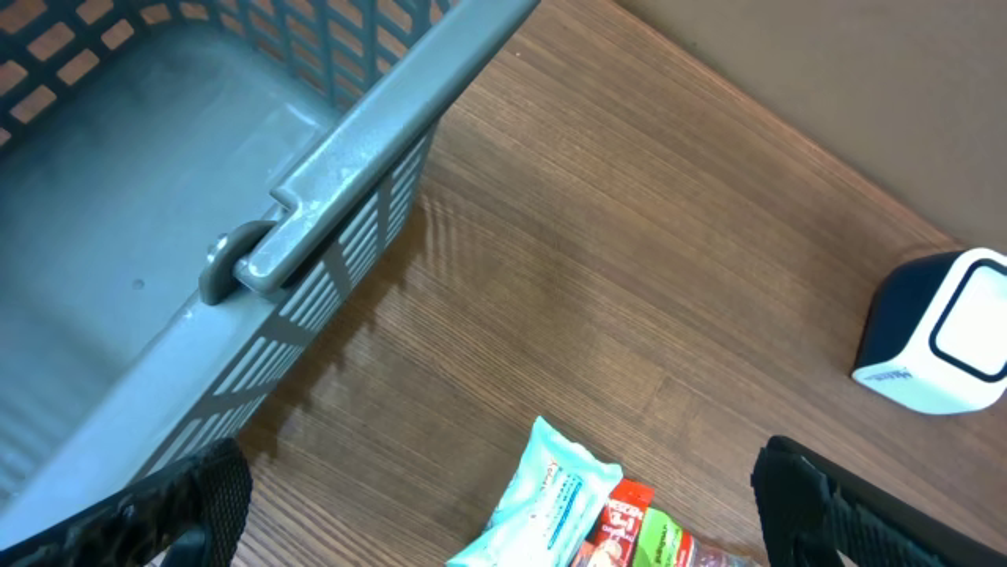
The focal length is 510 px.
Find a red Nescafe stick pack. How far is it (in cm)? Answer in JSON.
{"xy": [620, 520], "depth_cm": 37.6}
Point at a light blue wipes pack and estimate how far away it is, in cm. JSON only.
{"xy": [560, 485], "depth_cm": 36.4}
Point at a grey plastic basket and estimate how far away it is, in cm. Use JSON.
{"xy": [211, 117], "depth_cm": 37.3}
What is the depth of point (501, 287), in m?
0.410
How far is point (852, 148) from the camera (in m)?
0.482
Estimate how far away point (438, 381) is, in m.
0.385
